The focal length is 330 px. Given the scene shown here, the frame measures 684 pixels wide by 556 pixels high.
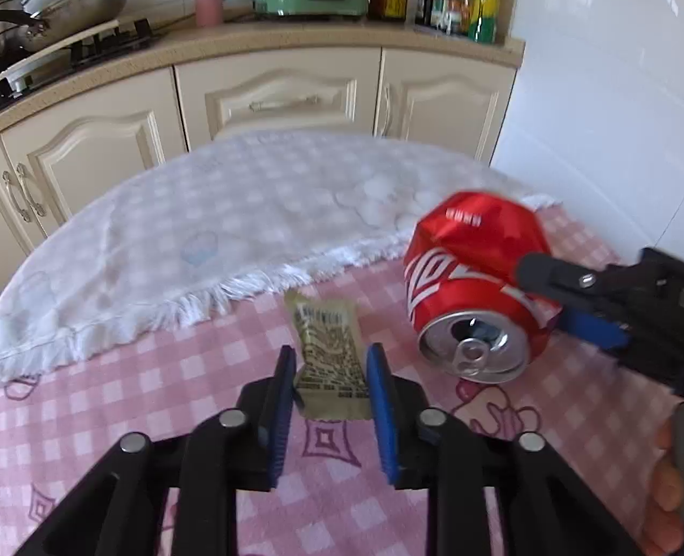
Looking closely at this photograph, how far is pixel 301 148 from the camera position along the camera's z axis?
30.0 centimetres

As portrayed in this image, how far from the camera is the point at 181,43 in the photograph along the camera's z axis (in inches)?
16.72

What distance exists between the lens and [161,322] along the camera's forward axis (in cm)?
16.5

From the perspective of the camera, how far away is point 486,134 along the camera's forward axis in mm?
815

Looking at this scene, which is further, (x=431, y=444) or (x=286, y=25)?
(x=286, y=25)

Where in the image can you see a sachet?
(329, 364)

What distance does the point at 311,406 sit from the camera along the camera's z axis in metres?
0.117

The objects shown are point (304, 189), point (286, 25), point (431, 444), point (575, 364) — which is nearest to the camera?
point (431, 444)

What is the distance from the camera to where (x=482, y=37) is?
0.622 meters

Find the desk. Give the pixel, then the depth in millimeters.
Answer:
[111, 401], 131 millimeters

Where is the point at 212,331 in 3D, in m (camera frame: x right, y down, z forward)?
(-0.069, 0.029, 0.166)

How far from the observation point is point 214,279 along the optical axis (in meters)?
0.188

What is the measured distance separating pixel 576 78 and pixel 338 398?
852 millimetres

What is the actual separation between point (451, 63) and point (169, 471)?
831 millimetres

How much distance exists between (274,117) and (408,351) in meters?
0.583

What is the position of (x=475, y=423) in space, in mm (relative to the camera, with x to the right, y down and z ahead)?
(65, 71, 141)

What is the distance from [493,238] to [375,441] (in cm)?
11.5

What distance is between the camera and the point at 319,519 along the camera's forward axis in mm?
110

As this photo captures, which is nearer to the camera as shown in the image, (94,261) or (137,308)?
(137,308)
